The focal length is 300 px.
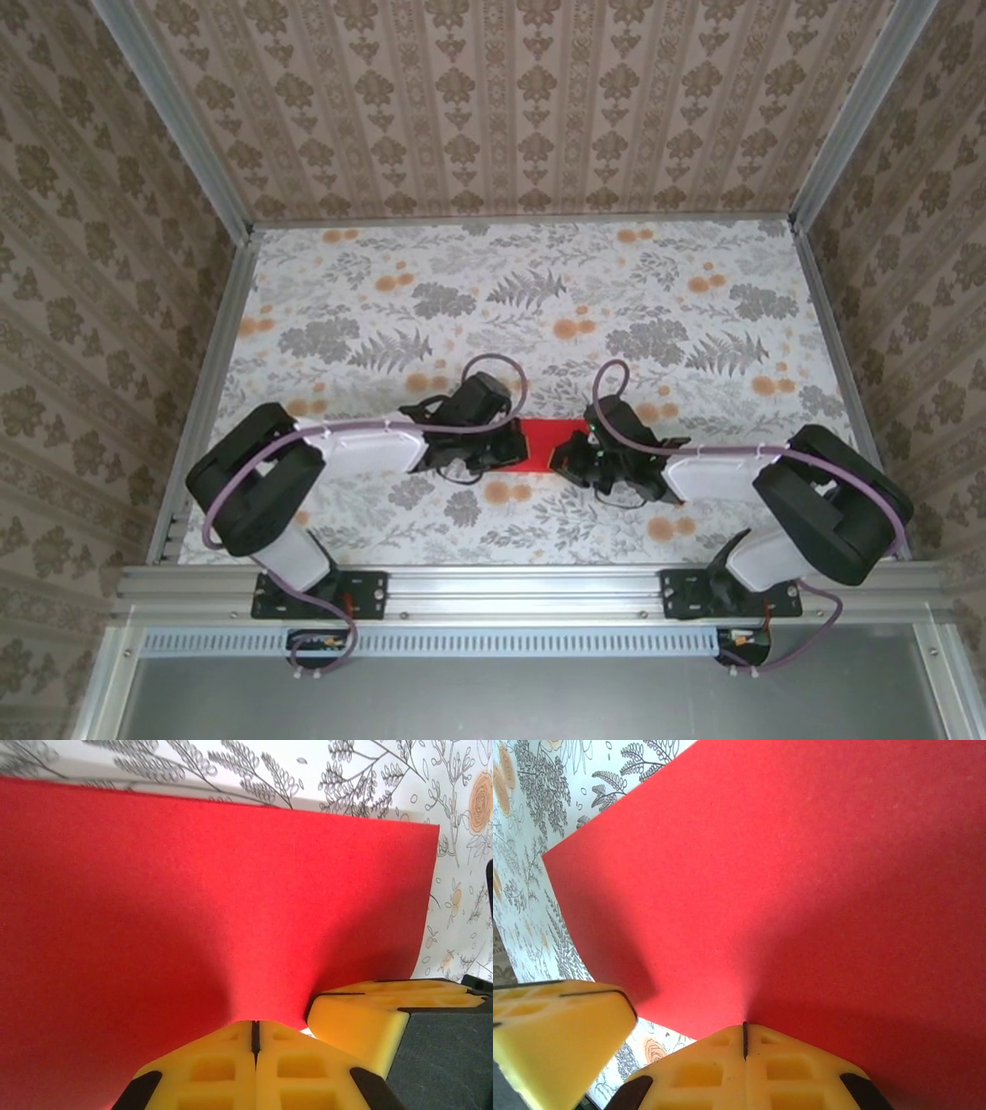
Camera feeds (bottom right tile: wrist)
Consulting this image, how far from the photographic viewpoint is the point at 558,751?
0.144 metres

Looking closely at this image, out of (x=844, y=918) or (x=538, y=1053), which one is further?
(x=538, y=1053)

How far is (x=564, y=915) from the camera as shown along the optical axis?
0.664ft

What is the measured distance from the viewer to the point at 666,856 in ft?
0.331

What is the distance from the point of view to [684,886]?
9.8cm

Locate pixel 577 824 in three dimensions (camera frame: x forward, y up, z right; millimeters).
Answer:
(153, 51, -84)

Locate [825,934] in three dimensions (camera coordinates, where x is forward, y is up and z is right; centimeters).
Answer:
(6.6, -0.2, 1.8)

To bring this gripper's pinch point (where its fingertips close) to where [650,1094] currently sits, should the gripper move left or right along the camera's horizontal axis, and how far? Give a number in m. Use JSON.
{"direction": "left", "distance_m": 0.018}

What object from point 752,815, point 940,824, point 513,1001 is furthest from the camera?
point 513,1001

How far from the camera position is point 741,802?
73 mm

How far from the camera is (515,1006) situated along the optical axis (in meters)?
0.098

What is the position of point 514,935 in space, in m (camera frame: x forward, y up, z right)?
(0.403, -0.014, -0.309)

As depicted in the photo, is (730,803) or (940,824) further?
(730,803)

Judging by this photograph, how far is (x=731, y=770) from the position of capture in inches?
2.85

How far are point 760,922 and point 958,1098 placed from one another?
54 millimetres

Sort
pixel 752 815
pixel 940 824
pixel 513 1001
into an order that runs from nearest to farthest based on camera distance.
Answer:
pixel 940 824
pixel 752 815
pixel 513 1001

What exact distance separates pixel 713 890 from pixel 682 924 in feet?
0.075

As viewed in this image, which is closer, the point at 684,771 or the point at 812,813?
the point at 812,813

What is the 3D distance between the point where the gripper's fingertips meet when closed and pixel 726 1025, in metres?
0.011

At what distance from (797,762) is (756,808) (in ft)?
0.045

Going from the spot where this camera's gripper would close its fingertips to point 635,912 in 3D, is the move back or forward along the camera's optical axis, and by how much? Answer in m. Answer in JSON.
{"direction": "forward", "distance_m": 0.036}

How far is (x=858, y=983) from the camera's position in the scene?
0.209 feet

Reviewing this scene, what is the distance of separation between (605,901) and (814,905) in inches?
4.65

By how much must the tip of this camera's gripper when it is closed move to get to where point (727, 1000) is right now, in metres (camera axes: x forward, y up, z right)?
(0.004, 0.011, -0.006)

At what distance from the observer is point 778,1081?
0.197 ft

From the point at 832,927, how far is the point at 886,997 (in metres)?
0.018
